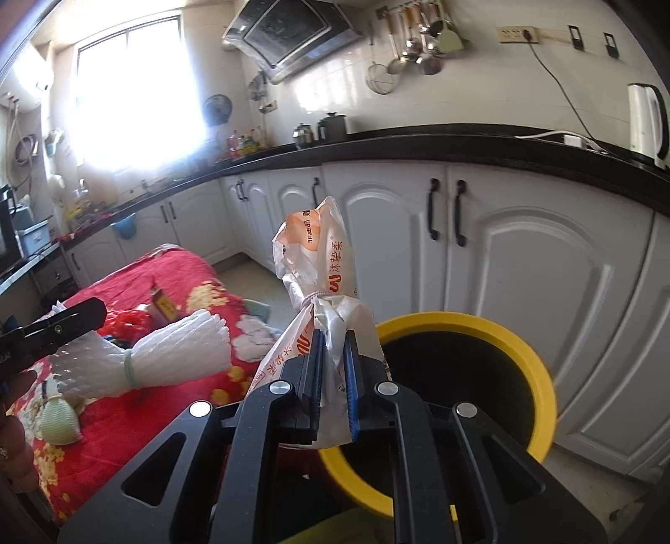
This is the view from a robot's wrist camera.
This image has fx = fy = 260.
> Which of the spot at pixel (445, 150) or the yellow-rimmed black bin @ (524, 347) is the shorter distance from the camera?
the yellow-rimmed black bin @ (524, 347)
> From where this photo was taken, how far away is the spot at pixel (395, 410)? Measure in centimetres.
about 7 centimetres
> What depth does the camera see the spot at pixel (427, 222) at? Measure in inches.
about 20 inches
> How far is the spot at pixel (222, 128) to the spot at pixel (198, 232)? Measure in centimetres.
about 105 centimetres
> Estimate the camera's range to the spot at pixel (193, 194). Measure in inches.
about 60 inches
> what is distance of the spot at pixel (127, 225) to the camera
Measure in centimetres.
about 122 centimetres
